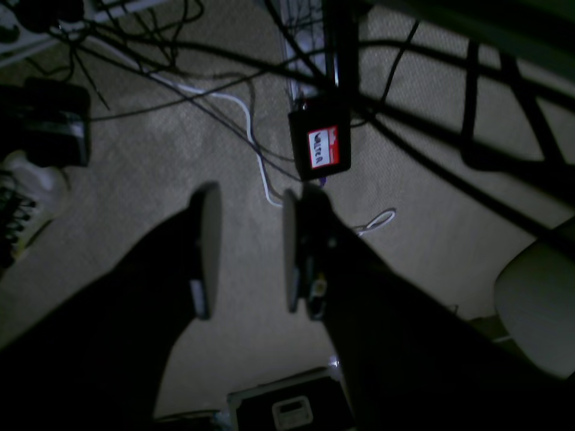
The depth at point column 268, row 344 is 1.091 meters.
From where the picture was taken, point column 501, row 275 is about 1.146 meters away.
In terms of distance to the camera, between point column 263, row 312 and point column 252, row 388 the larger belongs to point column 252, row 388.
Straight-line distance, point column 252, row 388 to point column 501, row 275: 0.991 meters.
